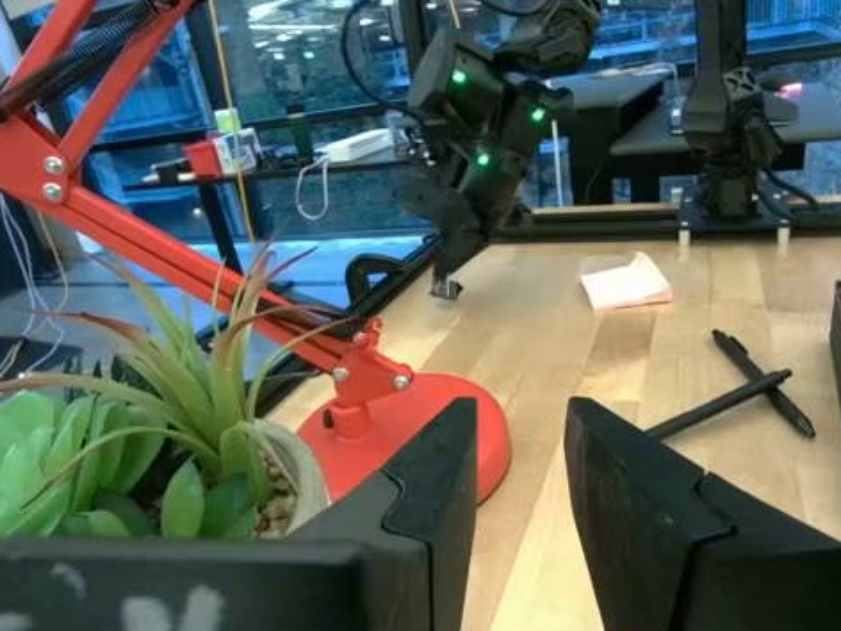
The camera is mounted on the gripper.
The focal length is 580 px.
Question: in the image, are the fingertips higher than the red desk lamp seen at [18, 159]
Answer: No.

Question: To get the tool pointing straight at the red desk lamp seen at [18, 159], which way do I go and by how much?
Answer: Adjust 0.232 metres to the left and 0.036 metres up.

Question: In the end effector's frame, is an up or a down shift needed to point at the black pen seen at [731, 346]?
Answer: In the end effector's frame, the vertical direction toward the black pen seen at [731, 346] is down.

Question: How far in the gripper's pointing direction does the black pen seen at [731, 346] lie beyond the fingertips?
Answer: 0.329 metres ahead.

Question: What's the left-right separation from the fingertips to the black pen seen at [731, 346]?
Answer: 0.201 metres to the right, approximately.

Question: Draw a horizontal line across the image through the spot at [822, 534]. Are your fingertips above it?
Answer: Yes.

